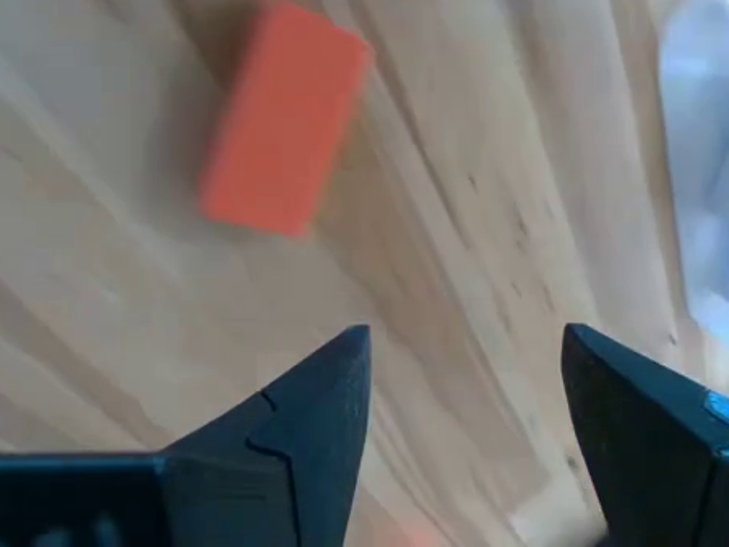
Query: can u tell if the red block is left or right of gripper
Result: left
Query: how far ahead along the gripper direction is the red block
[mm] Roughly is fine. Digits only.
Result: 51
